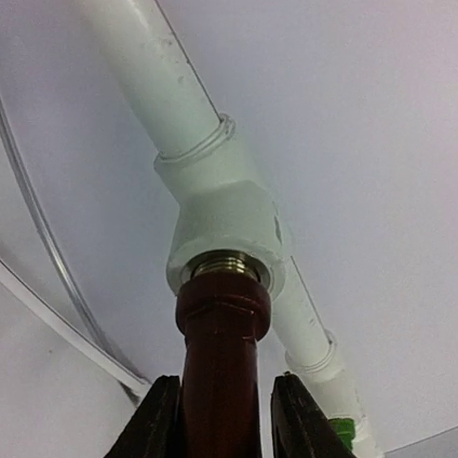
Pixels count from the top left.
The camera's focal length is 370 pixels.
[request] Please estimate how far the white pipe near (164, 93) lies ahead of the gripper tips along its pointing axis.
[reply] About 4.7 centimeters, forward only.
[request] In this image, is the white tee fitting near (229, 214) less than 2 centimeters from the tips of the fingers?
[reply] No
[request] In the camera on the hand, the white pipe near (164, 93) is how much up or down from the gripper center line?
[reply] It's 7.0 centimeters up.
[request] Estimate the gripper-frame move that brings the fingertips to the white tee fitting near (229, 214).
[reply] Shift 0.1 centimeters left, 3.4 centimeters up and 4.0 centimeters forward.
